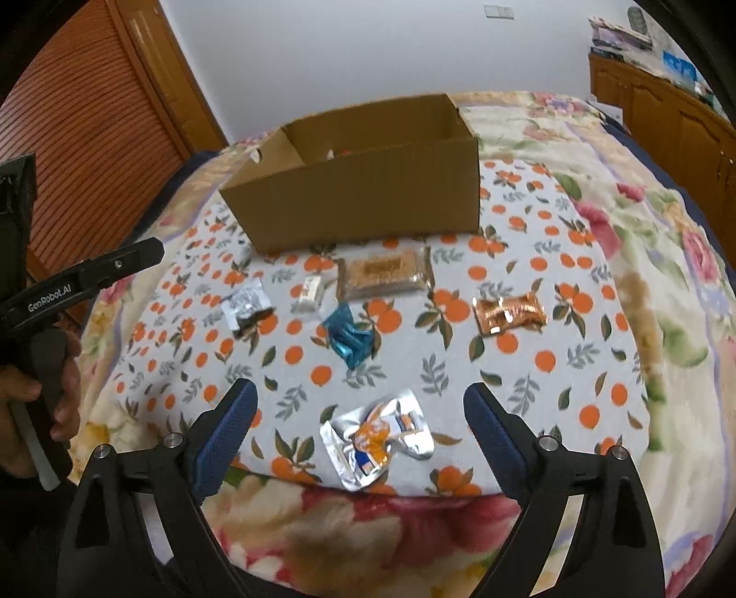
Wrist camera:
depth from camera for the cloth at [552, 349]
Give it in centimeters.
21.0
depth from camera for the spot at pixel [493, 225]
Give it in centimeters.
31.9
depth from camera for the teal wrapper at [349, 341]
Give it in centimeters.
25.5
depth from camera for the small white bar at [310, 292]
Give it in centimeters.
30.6
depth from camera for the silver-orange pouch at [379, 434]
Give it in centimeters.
19.8
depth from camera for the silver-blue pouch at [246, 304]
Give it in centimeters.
31.8
